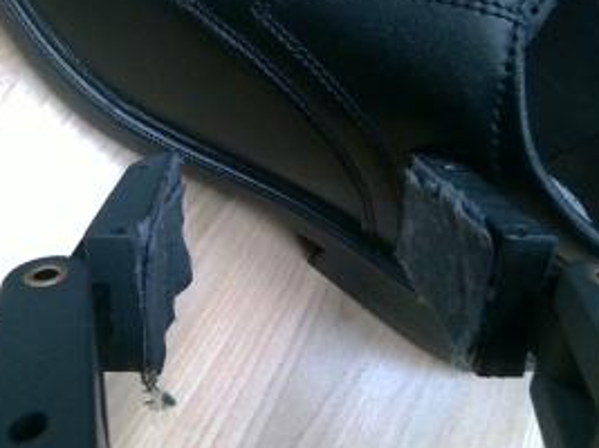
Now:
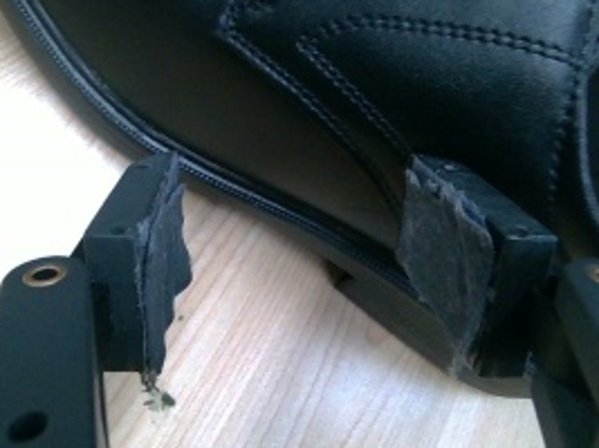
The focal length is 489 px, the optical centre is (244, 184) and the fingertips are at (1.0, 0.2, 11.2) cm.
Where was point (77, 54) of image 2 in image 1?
[50, 29]
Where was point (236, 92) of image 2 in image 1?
[202, 61]
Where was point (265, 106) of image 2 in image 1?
[230, 73]
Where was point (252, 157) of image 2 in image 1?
[221, 128]
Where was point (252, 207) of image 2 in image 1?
[224, 180]
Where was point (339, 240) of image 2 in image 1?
[308, 211]
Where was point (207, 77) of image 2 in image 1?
[173, 46]
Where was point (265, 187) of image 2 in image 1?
[236, 158]
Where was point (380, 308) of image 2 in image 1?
[352, 282]
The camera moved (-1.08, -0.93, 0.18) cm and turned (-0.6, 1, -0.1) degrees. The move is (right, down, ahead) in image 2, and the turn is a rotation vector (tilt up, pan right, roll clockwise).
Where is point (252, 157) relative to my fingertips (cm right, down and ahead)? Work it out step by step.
Same point in image 1: (221, 128)
Lens distortion: small
With the camera's turn undone = (221, 128) rotated by (0.6, -1, 0.1) degrees = (213, 123)
Shift in x = 213 - 252 = -39 px
Pixels from centre = 213 - 244 = -31 px
Depth = (focal length * move right - pixels from centre * move ahead) / shift = (489 * (-1.08) - (-31) * 0.18) / (-39) = (-528.12 - (-5.58)) / (-39) = -522.54 / (-39) = 13.4 cm
Right of the camera = (x - centre x) * depth / focal length = (252 - 244) * 13.4 / 489 = 0.2 cm
Down from the camera = (y - centre y) * depth / focal length = (157 - 184) * 13.4 / 489 = -0.7 cm
From the fingertips = (right, down, depth) - fingertips = (0.2, -0.7, 13.4) - (1.0, 0.2, 11.2) = (-0.8, -0.9, 2.2) cm
Is that point where the fingertips would close? no
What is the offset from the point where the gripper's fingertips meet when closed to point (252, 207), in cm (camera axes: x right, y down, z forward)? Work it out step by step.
Same point in image 1: (224, 180)
Lens distortion: small
With the camera's turn undone = (224, 180) rotated by (0.6, -1, 0.1) degrees = (215, 175)
Shift in x = 215 - 252 = -37 px
Pixels from centre = 215 - 244 = -29 px
Depth = (focal length * move right - pixels from centre * move ahead) / shift = (489 * (-1.08) - (-29) * 0.18) / (-37) = (-528.12 - (-5.22)) / (-37) = -522.9 / (-37) = 14.1 cm
Right of the camera = (x - centre x) * depth / focal length = (252 - 244) * 14.1 / 489 = 0.2 cm
Down from the camera = (y - centre y) * depth / focal length = (207 - 184) * 14.1 / 489 = 0.7 cm
From the fingertips = (right, down, depth) - fingertips = (0.2, 0.7, 14.1) - (1.0, 0.2, 11.2) = (-0.8, 0.5, 2.9) cm
Is that point where the fingertips would close? no
